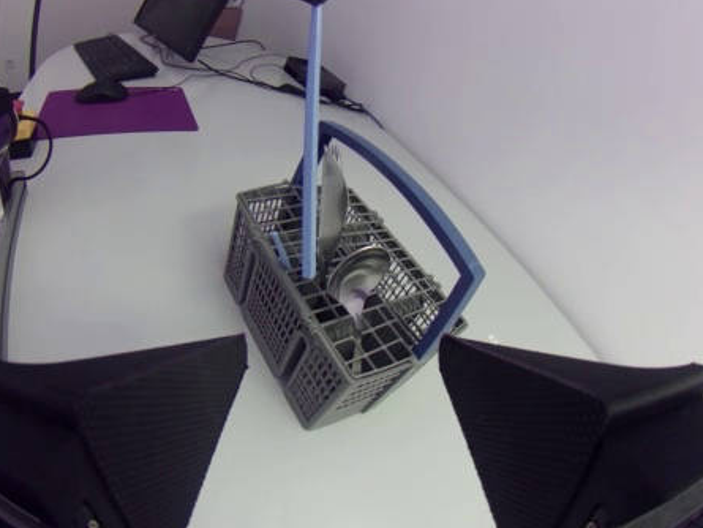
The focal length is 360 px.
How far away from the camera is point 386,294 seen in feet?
1.086

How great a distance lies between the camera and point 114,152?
19.33 inches

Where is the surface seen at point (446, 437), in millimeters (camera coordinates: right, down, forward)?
(108, 198, 367)

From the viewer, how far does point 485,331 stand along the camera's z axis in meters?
0.528

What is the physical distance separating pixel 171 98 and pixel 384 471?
82.3 centimetres

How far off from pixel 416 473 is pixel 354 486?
71 millimetres

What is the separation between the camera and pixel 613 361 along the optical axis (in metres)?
0.584

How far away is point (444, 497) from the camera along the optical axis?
309mm

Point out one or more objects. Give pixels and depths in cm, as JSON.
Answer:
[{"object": "basket", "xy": [291, 326], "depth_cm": 30.0}]

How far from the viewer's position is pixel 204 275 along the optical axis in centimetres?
40.3

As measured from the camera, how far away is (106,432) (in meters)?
0.042

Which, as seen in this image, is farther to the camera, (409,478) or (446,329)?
(409,478)

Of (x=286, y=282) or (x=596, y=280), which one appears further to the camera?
(x=596, y=280)

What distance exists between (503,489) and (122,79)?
39.53 inches

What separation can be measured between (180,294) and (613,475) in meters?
0.406

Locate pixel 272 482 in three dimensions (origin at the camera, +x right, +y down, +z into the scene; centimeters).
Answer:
(-6.9, 19.4, 26.9)

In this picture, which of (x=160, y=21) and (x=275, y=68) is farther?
(x=275, y=68)

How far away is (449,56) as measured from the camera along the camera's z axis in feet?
2.596
